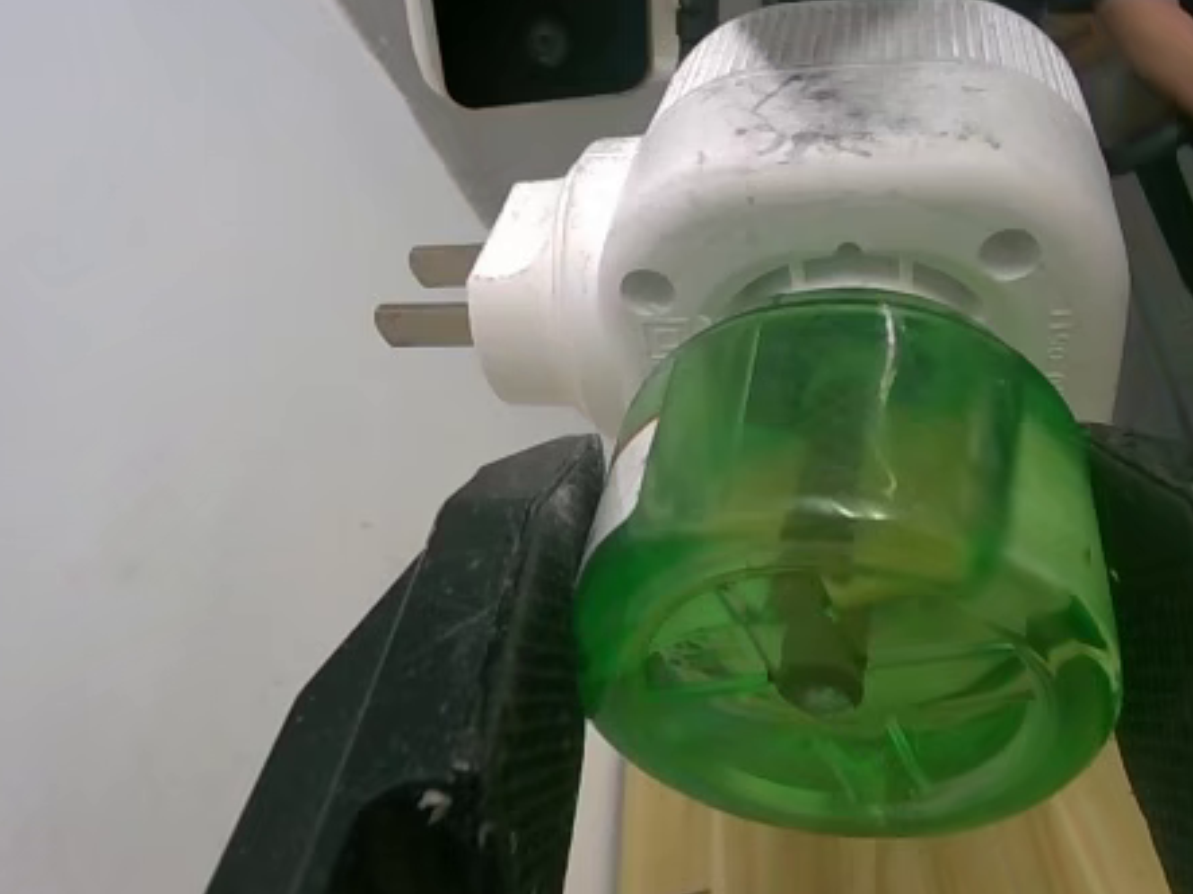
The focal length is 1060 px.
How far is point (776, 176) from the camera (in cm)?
9.1
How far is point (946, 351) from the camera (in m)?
0.083
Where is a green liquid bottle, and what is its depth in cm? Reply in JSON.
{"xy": [849, 634], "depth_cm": 7.4}
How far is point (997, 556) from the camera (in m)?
0.069
